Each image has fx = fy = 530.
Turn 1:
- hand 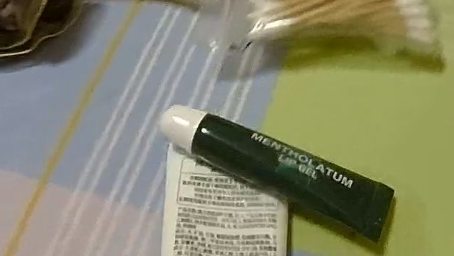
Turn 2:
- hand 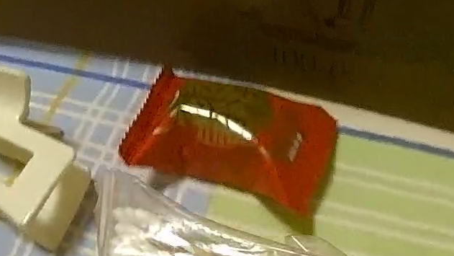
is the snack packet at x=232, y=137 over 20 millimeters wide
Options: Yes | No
Yes
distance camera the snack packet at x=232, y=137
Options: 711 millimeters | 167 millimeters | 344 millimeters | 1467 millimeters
167 millimeters
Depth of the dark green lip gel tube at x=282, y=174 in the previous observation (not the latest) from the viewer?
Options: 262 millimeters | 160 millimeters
160 millimeters
